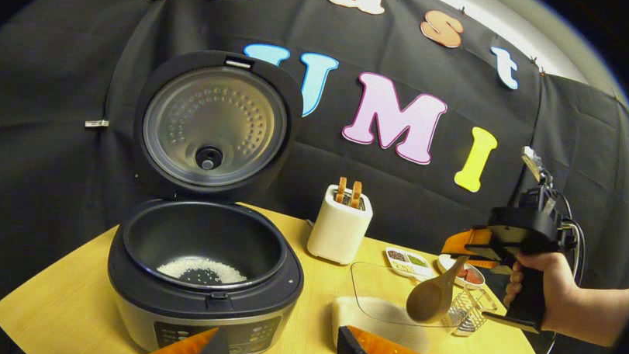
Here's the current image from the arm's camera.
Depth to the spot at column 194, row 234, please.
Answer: Approximately 34.7 centimeters.
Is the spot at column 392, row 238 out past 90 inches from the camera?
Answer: No.
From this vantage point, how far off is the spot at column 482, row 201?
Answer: Approximately 93.6 centimeters.
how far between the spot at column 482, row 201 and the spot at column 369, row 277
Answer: Approximately 75.3 centimeters.
